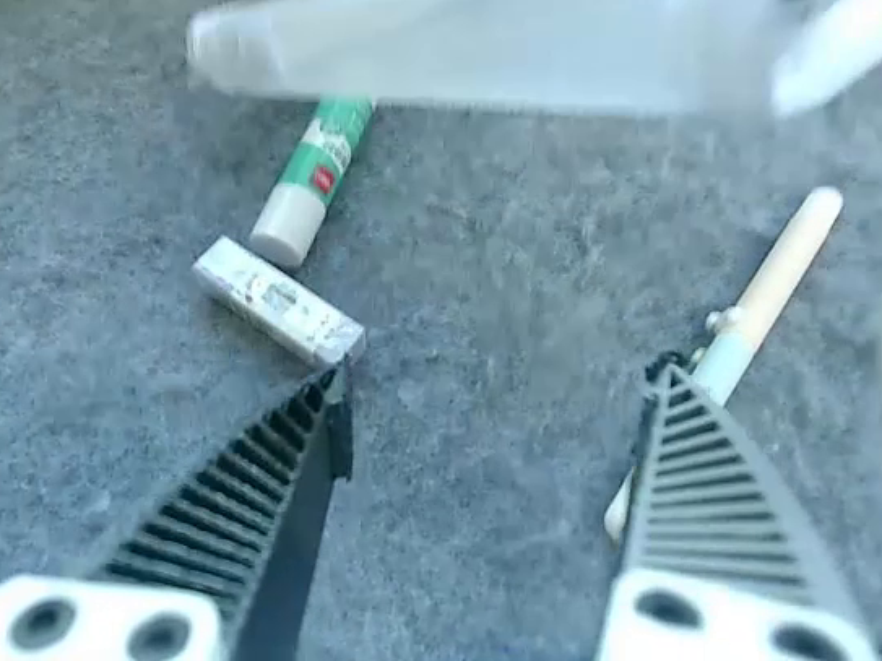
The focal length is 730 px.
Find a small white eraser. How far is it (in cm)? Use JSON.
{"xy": [278, 301], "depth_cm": 24.0}
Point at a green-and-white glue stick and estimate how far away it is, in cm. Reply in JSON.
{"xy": [311, 181], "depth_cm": 25.8}
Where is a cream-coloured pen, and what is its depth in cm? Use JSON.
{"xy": [762, 296], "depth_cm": 23.9}
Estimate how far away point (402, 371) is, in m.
0.237
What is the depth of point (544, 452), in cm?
22.2
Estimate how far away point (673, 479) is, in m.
0.086
